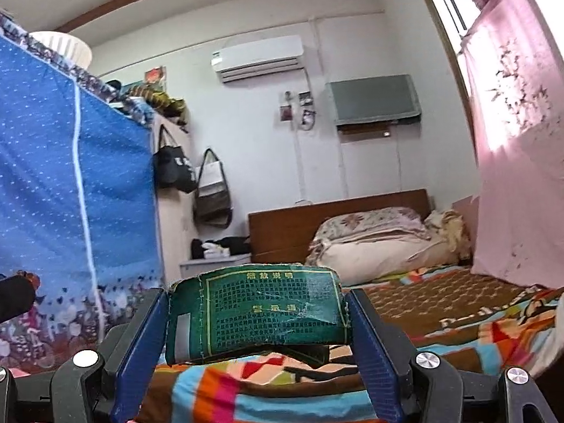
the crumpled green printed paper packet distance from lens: 4 inches.
